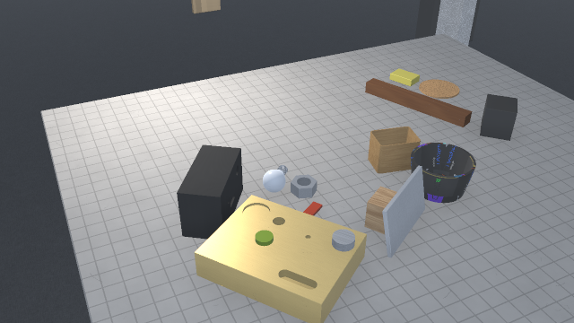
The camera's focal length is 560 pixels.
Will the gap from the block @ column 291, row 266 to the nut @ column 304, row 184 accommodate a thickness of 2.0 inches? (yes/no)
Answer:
yes
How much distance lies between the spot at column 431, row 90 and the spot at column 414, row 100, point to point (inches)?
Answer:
4.1
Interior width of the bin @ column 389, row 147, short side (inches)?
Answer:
2.0
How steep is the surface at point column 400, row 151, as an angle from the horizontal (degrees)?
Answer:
90
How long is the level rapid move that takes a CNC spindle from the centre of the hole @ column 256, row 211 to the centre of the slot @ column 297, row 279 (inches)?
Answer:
5.9
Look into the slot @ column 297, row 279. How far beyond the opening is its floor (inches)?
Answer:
0.5
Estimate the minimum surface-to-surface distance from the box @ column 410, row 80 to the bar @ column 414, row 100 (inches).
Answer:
2.5
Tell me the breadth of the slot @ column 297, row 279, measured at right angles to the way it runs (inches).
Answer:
0.7
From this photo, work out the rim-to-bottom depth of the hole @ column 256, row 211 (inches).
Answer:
0.2
